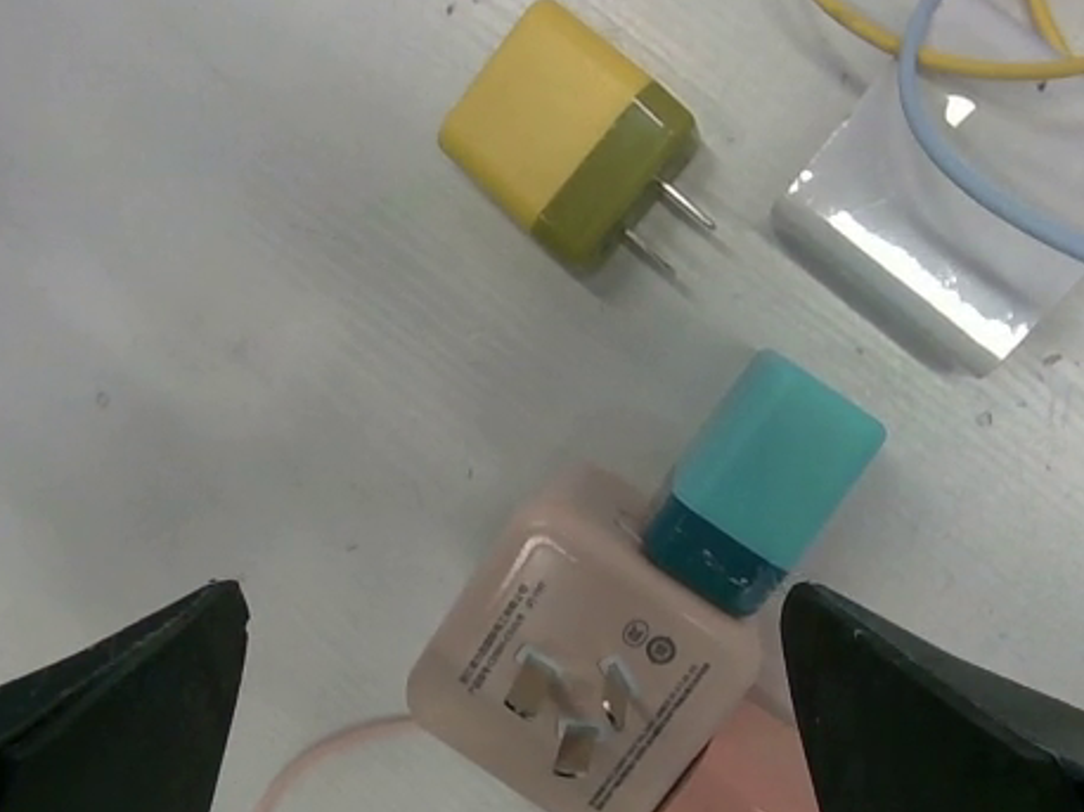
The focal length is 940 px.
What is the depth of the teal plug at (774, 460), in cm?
17.3
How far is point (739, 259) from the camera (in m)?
0.218
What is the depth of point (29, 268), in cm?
26.7
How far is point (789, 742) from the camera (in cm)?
19.5
